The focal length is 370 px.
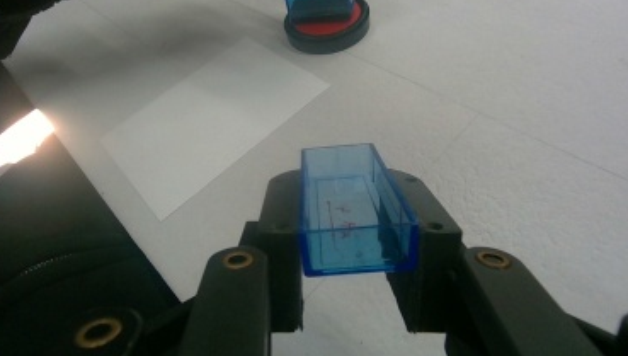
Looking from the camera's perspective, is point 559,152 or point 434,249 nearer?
point 434,249

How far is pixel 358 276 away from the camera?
18.5 cm

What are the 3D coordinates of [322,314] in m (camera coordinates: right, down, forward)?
(0.004, 0.066, 0.178)

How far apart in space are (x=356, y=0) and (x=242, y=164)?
167 millimetres

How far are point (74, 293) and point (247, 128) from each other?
0.143 meters

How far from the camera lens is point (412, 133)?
230mm

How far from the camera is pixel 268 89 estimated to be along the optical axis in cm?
27.6

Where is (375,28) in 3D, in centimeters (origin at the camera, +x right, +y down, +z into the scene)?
(4.9, -11.9, 29.5)

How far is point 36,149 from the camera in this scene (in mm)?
285

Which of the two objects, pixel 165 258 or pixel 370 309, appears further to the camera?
pixel 165 258

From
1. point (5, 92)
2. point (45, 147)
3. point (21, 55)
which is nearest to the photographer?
point (45, 147)

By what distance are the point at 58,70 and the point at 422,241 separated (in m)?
0.388

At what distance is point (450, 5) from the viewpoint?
29.4 cm

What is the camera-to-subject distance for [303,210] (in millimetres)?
87

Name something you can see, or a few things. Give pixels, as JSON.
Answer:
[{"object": "clear blue stamp cover", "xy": [354, 210]}]

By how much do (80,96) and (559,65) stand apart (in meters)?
0.365

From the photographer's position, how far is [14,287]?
7.98 inches

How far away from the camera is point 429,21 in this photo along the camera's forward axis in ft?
0.945
